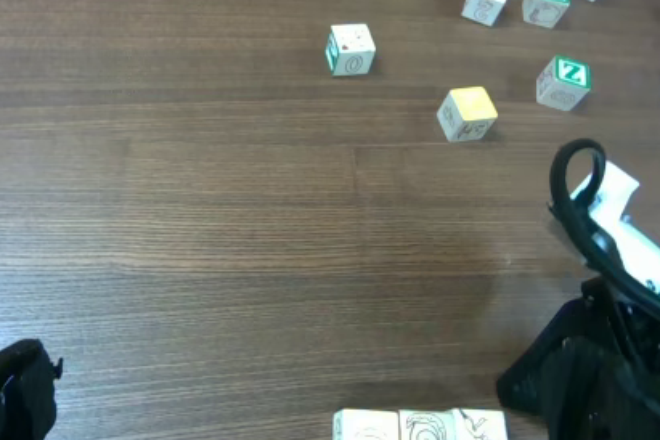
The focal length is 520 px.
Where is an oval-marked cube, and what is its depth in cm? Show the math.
Pixel: (564, 79)
Edge pixels: (537, 76), (588, 91)
Apparent span = √((588 - 537)² + (91 - 76)²) = 53 px
Real span ≈ 4.2 cm
Depth = focal length · real span / apparent span = 520 · 4.2 / 53 = 41.2 cm
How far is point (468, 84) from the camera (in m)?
0.446
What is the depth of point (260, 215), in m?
0.356
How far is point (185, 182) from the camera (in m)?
0.360
